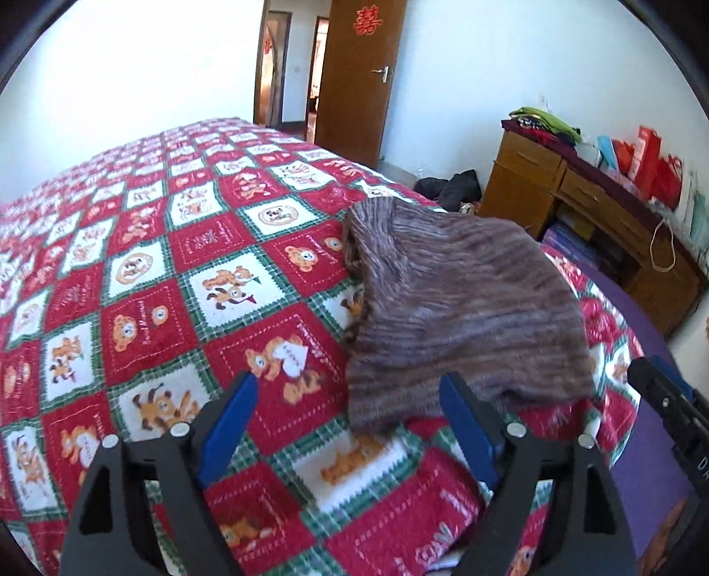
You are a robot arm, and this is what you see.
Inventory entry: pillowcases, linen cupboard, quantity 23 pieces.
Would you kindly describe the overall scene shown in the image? The image shows a bedroom with a bed covered in a red, white and green patterned cover, on which a brownish-grey cloth has been laid. A wooden desk with assorted items on top stands to the right, and an open brown door is visible in the background. Dark gripper parts with blue pads appear in the foreground.
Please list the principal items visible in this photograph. Bed cover, brown cloth, desk, door, gripper fingers
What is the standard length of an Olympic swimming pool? An Olympic swimming pool is 50 metres long.
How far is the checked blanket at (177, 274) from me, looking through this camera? It's 238mm away.
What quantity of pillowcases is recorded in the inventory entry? 23 pieces
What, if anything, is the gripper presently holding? Nothing appears to be held
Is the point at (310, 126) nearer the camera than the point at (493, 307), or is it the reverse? Pretty sure it's the point at (493, 307).
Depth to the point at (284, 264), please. Around 264mm.
